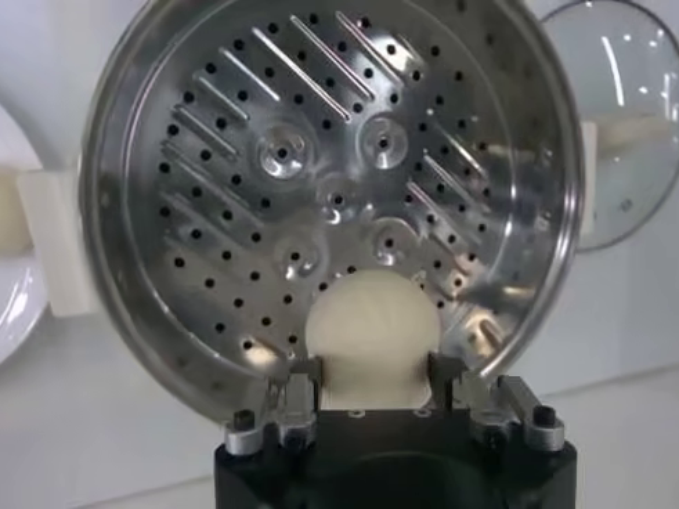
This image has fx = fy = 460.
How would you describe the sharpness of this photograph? The photograph is somewhat soft and slightly blurred.
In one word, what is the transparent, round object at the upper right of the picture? Lid
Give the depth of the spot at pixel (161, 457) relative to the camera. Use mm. 489mm
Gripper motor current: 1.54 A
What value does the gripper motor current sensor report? The gripper motor current sensor reports 1.54 A.
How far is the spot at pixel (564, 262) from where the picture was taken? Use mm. 300mm
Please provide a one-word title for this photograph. Kitchenware
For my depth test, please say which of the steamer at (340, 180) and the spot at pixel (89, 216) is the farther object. the steamer at (340, 180)
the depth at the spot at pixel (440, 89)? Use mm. 328mm
